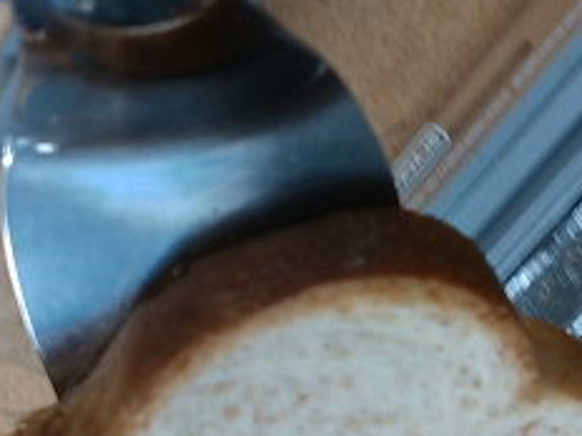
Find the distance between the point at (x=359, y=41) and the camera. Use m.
~0.333 metres.
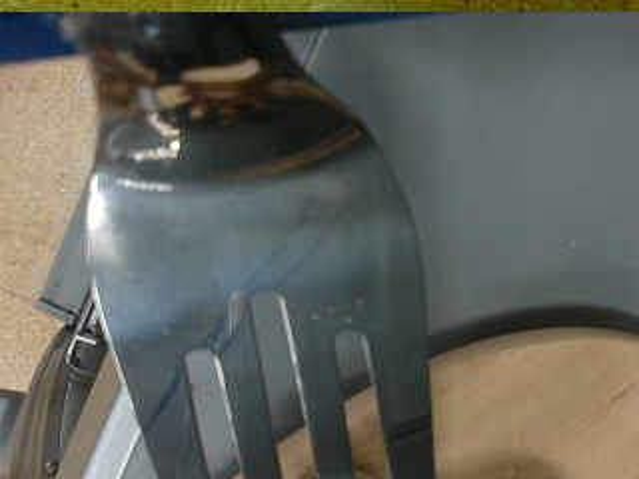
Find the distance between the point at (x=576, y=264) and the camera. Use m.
~0.162 metres.
